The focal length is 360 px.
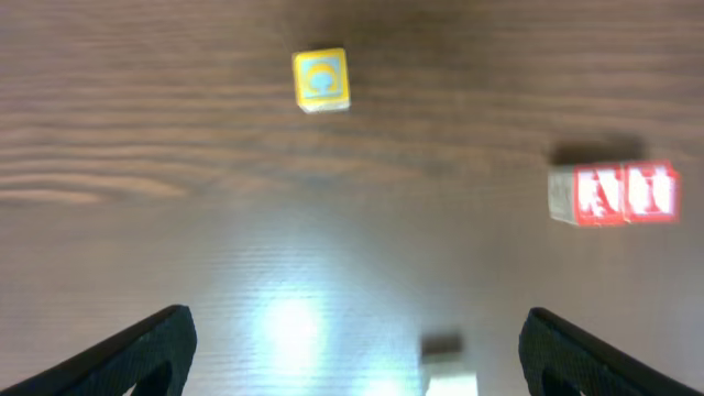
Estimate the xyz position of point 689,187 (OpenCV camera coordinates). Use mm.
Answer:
(229, -8, 242)

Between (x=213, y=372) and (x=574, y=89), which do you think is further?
(x=213, y=372)

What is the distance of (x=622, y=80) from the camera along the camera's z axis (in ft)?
0.78

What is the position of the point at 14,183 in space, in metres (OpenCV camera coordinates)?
(-0.239, -0.011, 0.249)

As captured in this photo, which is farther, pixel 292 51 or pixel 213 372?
pixel 213 372

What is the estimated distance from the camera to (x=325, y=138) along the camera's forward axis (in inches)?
9.54

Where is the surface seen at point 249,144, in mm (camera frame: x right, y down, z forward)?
(-72, -37, 243)

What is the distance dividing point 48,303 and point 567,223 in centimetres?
37.3

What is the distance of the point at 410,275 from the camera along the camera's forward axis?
0.822 feet

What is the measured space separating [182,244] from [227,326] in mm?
67

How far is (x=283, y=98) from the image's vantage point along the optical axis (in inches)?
9.46

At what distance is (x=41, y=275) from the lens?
255 millimetres

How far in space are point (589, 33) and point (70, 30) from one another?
0.35 m

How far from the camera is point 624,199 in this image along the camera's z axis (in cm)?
21.3

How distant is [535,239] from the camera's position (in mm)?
247

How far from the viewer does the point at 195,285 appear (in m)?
0.25

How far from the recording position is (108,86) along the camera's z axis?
241mm

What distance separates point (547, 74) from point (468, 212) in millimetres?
106

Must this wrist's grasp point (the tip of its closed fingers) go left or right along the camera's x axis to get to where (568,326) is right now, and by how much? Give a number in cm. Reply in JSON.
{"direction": "right", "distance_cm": 4.9}

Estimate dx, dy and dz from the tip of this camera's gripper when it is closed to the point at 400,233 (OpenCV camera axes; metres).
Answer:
(0.033, -0.009, 0.153)

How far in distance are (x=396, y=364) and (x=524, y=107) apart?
0.20 metres

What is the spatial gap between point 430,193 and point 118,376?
20.6cm

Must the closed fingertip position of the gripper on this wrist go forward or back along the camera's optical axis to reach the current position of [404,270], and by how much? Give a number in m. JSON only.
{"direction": "forward", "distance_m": 0.155}

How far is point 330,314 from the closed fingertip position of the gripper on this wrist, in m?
0.17
